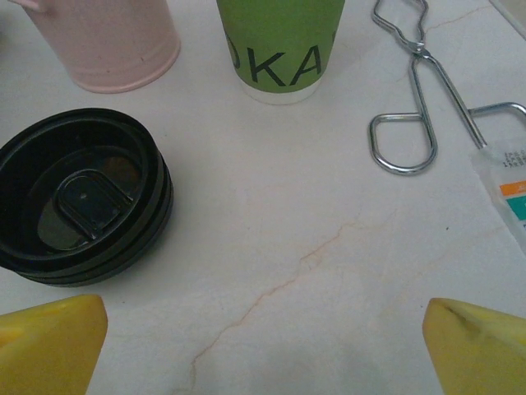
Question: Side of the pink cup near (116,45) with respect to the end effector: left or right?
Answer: left

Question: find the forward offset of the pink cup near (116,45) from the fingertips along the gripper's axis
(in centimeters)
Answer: 16 cm

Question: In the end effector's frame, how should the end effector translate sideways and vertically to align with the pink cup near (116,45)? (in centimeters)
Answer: 10 cm left / 7 cm up

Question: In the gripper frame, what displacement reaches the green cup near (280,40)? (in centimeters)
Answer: 1 cm right / 7 cm up / 12 cm forward

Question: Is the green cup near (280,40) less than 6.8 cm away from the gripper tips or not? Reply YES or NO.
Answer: NO

